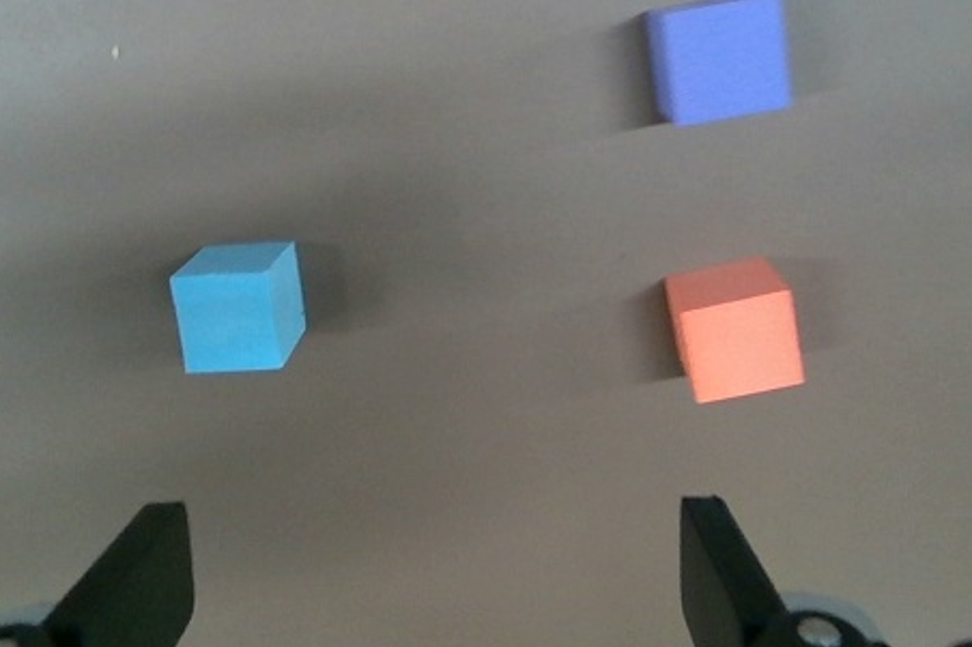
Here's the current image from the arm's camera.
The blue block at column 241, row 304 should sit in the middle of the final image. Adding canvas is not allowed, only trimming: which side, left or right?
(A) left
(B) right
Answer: B
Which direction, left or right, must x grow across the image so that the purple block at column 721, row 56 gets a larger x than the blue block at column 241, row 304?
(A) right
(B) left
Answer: A
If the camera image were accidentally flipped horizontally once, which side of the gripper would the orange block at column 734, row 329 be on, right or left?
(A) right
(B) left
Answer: B
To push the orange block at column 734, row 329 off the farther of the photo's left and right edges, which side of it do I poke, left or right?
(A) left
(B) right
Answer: B
